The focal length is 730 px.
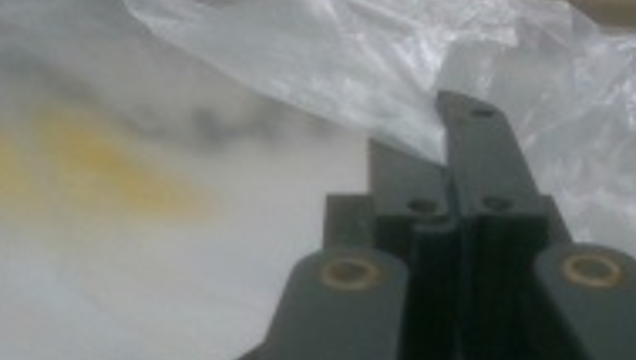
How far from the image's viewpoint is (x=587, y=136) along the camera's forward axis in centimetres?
14.7

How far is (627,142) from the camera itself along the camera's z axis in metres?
0.145

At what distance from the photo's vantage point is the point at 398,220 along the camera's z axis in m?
0.082

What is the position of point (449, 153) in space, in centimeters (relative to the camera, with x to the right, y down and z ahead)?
(1.8, -0.4, 9.6)

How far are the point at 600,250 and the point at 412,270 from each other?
2.0 centimetres

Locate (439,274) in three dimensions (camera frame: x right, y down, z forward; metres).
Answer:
(0.014, 0.010, 0.082)

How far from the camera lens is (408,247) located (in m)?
0.083

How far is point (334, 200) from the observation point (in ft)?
0.298

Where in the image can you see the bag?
[72,89]

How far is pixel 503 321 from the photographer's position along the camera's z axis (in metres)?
0.082

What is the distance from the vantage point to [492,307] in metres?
0.081

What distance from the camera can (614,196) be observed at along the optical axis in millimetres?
145
